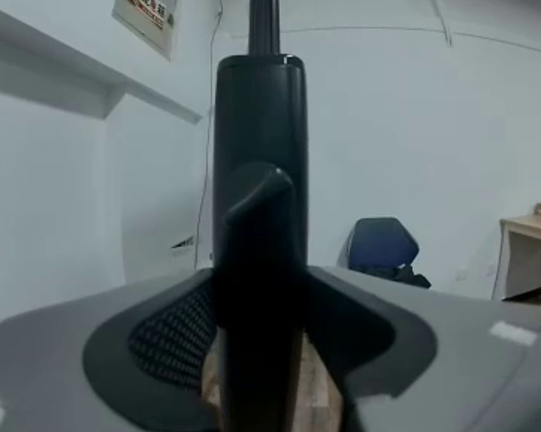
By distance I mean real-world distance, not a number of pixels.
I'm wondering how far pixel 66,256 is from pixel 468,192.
2.250 meters
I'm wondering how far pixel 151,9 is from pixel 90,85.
0.497 meters
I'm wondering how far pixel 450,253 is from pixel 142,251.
1.935 meters
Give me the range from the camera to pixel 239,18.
1.257 meters
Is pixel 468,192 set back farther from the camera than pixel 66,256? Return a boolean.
True
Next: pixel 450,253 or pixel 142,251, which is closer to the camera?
Pixel 142,251
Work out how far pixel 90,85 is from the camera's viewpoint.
0.626 meters
